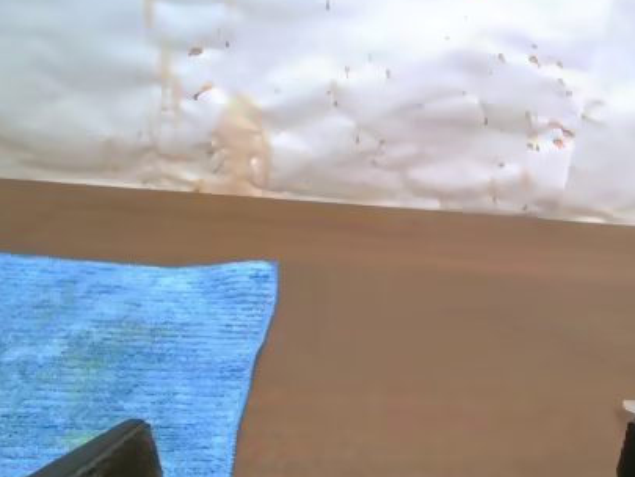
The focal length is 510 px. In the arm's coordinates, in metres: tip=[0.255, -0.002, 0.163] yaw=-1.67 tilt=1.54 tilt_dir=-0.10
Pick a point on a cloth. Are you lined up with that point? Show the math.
Cloth: pixel (47, 347)
Going straight down, the gripper lands: below the picture
Error right in the picture ≈ -0.223 m
Error up in the picture ≈ 0.194 m
Picture right, in the arm's axes = (cos(yaw), sin(yaw)) = (cos(-1.67), sin(-1.67)) = (-0.099, -0.995)
Picture up, in the arm's axes = (-sin(yaw), cos(yaw)) = (0.995, -0.099)
Move = error right × picture right + error up × picture up = -0.223 × (-0.099, -0.995) + 0.194 × (0.995, -0.099) = (0.215, 0.203) m
Target = tip + move = (0.255, -0.002) + (0.215, 0.203) = (0.470, 0.201) m
Length of the move = √(0.215² + 0.203²) = 0.296 m
Lined up (within 0.02 m)? 0.296 ≥ 0.02, so no
